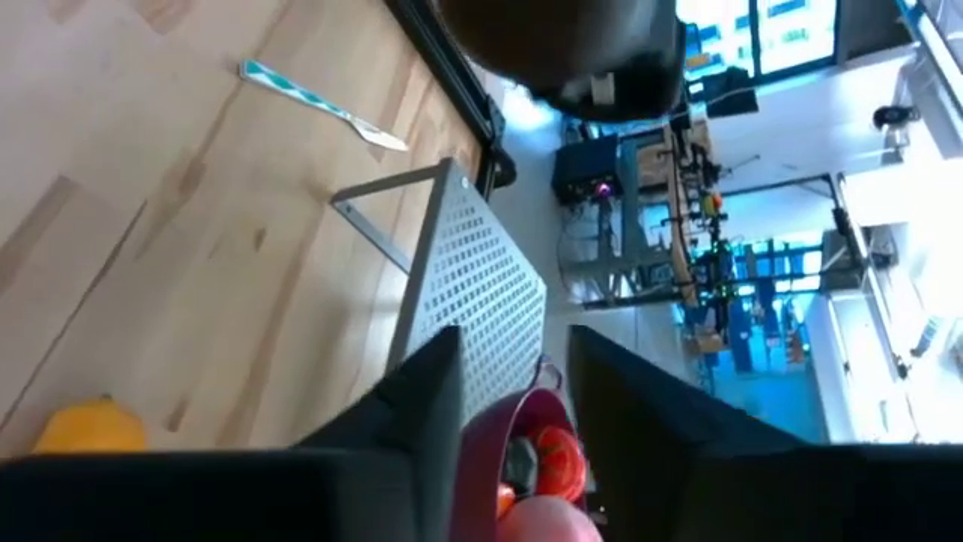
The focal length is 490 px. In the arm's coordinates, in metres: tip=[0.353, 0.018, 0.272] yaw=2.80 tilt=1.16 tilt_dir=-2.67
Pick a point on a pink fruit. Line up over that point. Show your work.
Pink fruit: at (543, 518)
Spot straight below the gripper: (26, 408)
Offset right in the picture ≈ 0.186 m
Offset up in the picture ≈ -0.054 m
Picture right, in the arm's axes = (cos(yaw), sin(yaw)) = (cos(2.80), sin(2.80)) = (-0.942, 0.335)
Picture up, in the arm's axes = (-sin(yaw), cos(yaw)) = (-0.335, -0.942)
Move = offset right * picture right + offset up * picture up = 0.186 * (-0.942, 0.335) + (-0.054) * (-0.335, -0.942) = (-0.157, 0.113) m
New position = tip + move = (0.353, 0.018) + (-0.157, 0.113) = (0.196, 0.131) m
Distance to move = sqrt((-0.157)^2 + 0.113^2) = 0.193 m
Lined up to begin with (within 0.02 m)? 0.193 >= 0.02, so no
